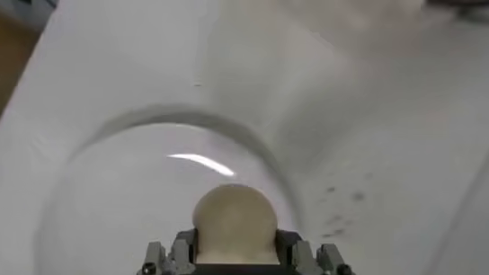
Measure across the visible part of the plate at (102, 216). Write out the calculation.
True size ≈ 31.1 cm
Opposite edges: (40, 270), (254, 154)
Size in pixels = √((254 - 40)² + (270 - 154)²) = 243 px
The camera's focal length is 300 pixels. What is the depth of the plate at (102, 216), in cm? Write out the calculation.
Distance = focal length × true size / size in pixels = 300 × 31.1 / 243 = 38.4 cm
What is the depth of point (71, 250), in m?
0.375
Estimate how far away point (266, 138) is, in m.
0.392
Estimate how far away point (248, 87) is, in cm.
38.2
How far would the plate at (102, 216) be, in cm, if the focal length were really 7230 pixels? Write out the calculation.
Distance = focal length × true size / size in pixels = 7230 × 31.1 / 243 = 925.3 cm
